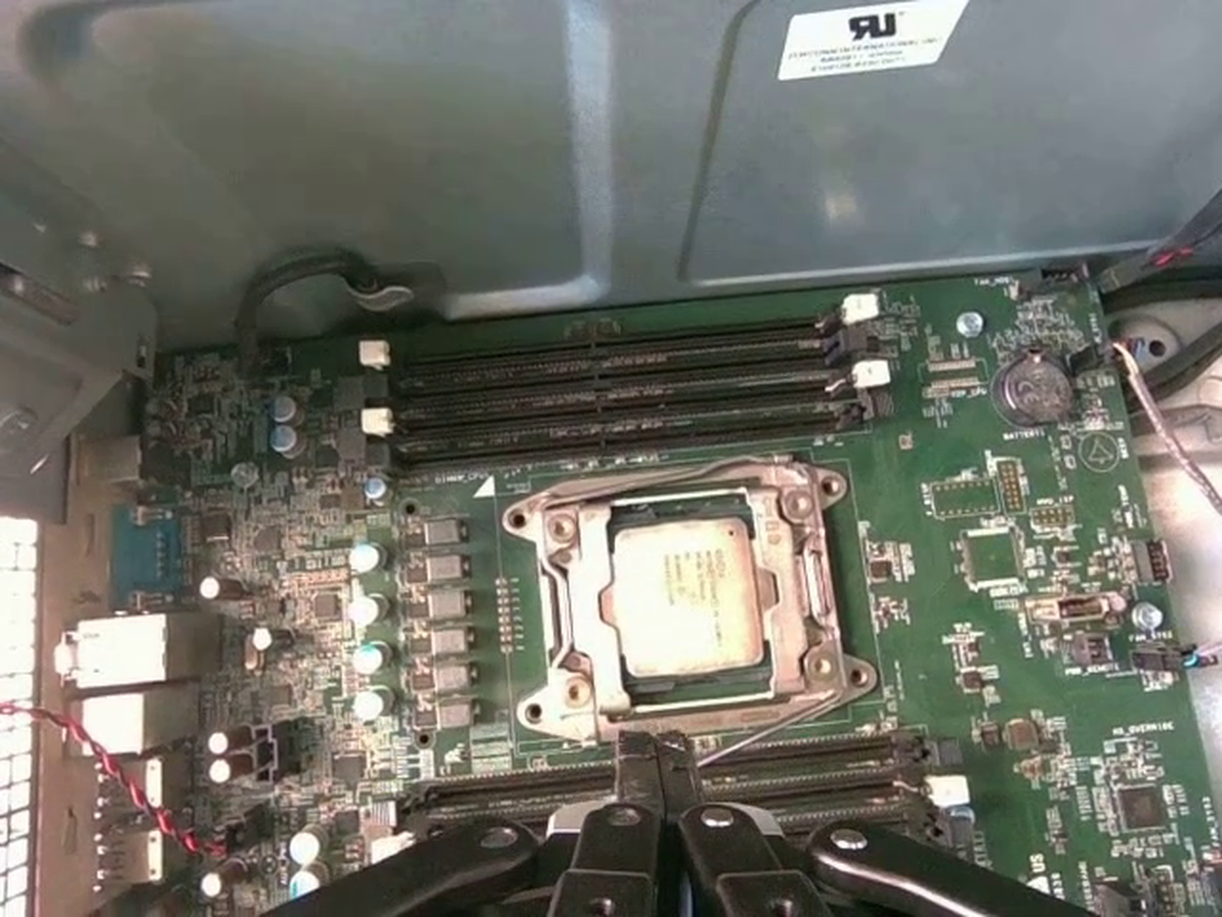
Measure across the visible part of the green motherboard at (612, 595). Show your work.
True span ≈ 30.6 cm
Edges: (115, 595), (1167, 595)
Span in pixels = 1167 − 115 = 1052 px
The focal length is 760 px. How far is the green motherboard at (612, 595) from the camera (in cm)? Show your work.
Distance from the camera = focal length × true span ÷ span in pixels = 760 × 30.6 ÷ 1052 = 22.1 cm
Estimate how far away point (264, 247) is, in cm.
18.6
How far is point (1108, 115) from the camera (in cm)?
16.5
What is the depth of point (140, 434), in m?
0.206
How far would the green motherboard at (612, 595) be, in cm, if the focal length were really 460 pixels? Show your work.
Distance from the camera = focal length × true span ÷ span in pixels = 460 × 30.6 ÷ 1052 = 13.4 cm
